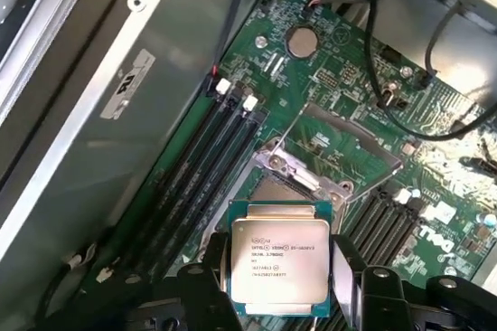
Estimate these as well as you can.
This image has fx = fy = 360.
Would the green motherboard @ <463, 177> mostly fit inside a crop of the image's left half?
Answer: no
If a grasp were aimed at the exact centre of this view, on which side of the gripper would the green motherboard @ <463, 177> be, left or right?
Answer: right
